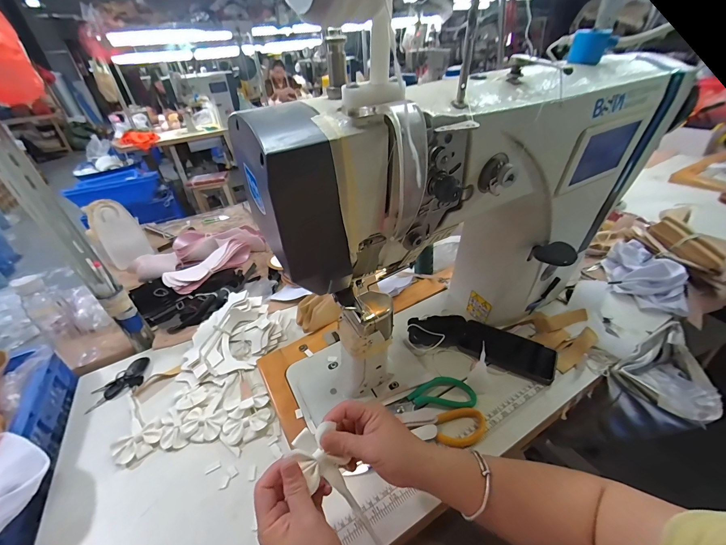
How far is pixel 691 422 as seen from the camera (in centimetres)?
46.7

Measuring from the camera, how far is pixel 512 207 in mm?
415

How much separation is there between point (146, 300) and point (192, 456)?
0.458 m

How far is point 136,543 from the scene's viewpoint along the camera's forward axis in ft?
1.229

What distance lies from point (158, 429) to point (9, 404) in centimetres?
25.2

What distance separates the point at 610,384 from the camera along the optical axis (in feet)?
1.658

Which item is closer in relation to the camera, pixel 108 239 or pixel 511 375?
pixel 511 375

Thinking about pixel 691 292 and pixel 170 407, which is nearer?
pixel 170 407

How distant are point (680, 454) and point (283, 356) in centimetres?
136.7

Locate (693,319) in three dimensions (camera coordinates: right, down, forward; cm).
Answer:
(62.1, 8.8, 58.0)

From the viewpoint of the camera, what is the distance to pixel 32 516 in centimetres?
43.0

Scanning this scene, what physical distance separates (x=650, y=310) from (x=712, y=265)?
0.189m

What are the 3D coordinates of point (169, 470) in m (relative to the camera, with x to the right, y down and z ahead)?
(-0.278, 0.285, 0.444)

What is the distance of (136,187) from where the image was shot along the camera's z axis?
216.2 centimetres

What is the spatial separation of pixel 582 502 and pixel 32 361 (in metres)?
0.818

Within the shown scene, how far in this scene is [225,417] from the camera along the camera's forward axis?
1.600ft

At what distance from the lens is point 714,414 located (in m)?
0.467

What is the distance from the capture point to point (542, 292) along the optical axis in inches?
22.66

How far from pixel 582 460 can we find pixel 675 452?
418 millimetres

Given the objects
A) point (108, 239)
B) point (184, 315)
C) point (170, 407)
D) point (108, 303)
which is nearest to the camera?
point (170, 407)

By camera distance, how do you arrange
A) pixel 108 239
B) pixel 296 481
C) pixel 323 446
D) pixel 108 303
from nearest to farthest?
1. pixel 296 481
2. pixel 323 446
3. pixel 108 303
4. pixel 108 239

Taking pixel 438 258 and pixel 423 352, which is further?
pixel 438 258

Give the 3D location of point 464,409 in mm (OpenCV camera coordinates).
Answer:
(153, 205, 463)
